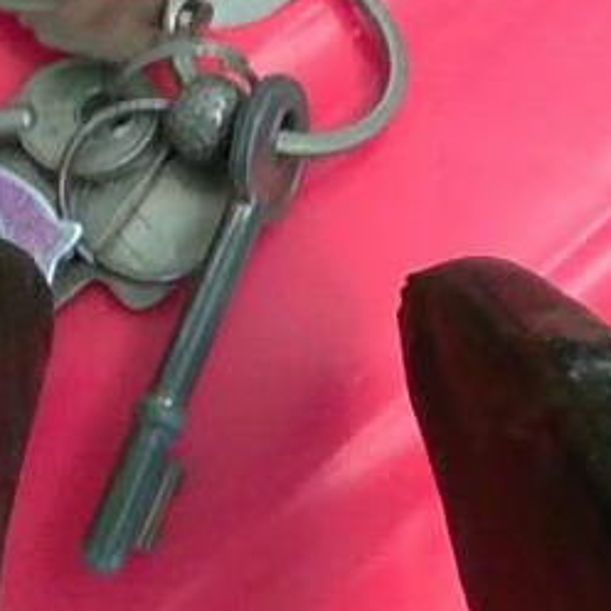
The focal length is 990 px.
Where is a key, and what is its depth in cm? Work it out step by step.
Location: (267, 178)
Opposite edges: (117, 571), (293, 79)
Size in the image = √((293 - 117)² + (571 - 79)²) = 523 px
Actual size ≈ 6.2 cm
Distance from the camera = focal length · actual size / size in the image = 990 · 6.2 / 523 = 11.7 cm
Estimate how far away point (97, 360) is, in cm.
12.5
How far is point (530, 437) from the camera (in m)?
0.071
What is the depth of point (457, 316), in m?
0.089
